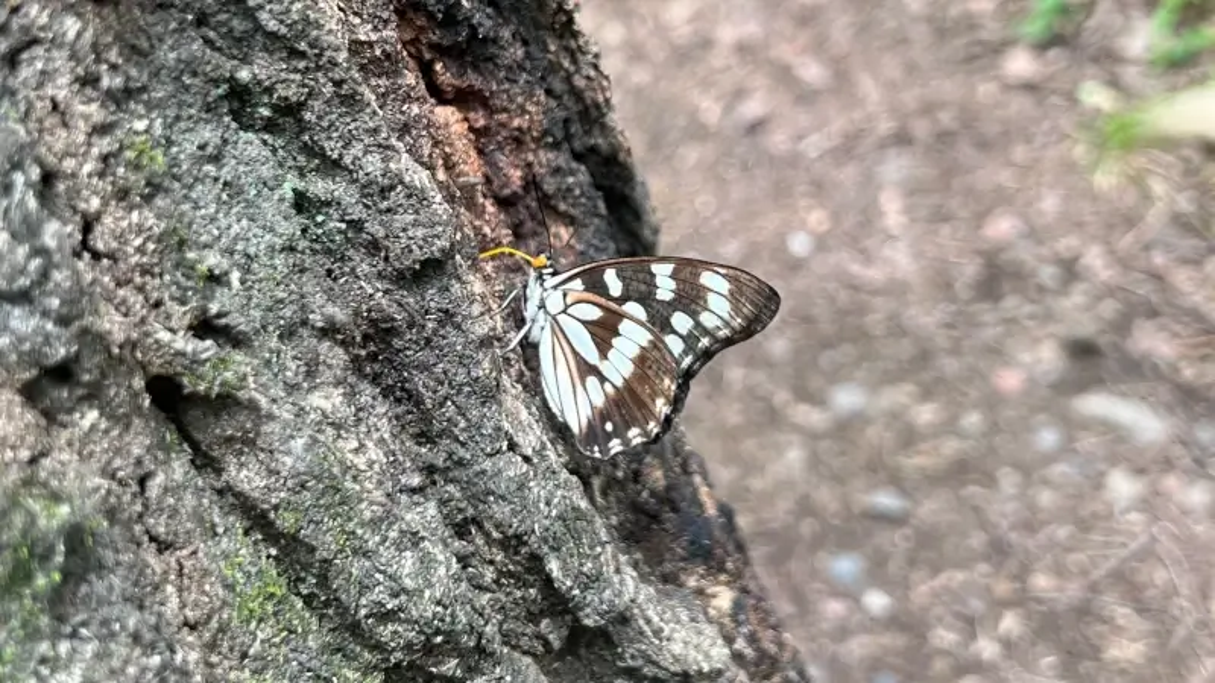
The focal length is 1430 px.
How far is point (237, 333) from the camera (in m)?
0.171
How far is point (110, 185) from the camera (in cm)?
16.0
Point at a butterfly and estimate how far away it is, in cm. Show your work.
Location: (631, 337)
Edge pixels: (503, 349), (779, 295)
Apparent span = √((779 - 503)² + (349 - 295)²) = 281 px
True span ≈ 4.6 cm
Depth = focal length · true span / apparent span = 1430 · 4.6 / 281 = 23.4 cm
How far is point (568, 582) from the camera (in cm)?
19.4
